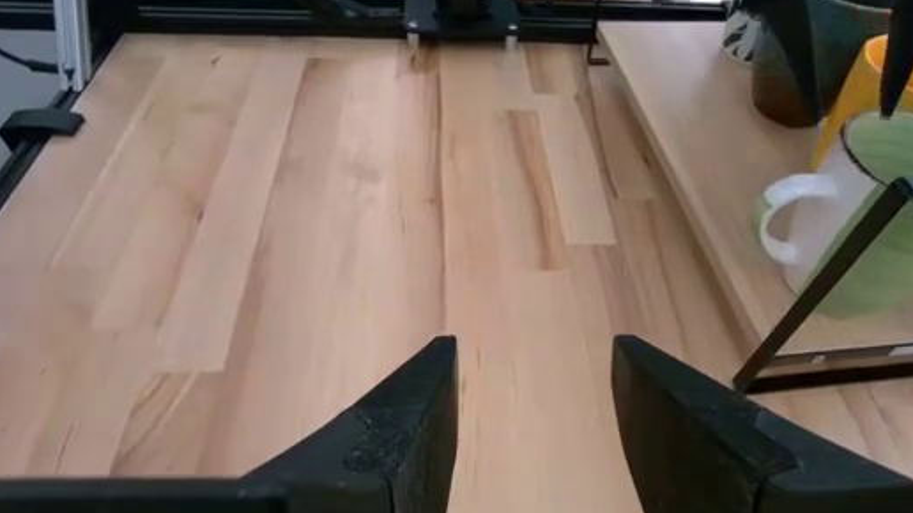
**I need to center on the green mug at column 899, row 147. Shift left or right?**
Right.

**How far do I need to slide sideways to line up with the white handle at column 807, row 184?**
Right 6.4 in.

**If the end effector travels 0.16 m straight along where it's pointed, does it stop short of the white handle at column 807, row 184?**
Yes.

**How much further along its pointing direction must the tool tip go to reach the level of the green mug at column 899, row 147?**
9.0 in.

